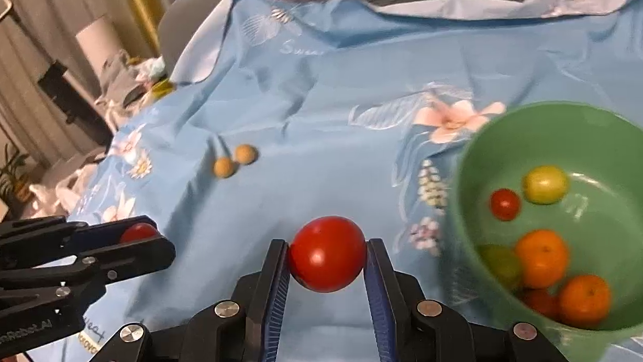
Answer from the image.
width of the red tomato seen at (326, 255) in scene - 27mm.
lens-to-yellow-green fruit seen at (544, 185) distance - 233mm.
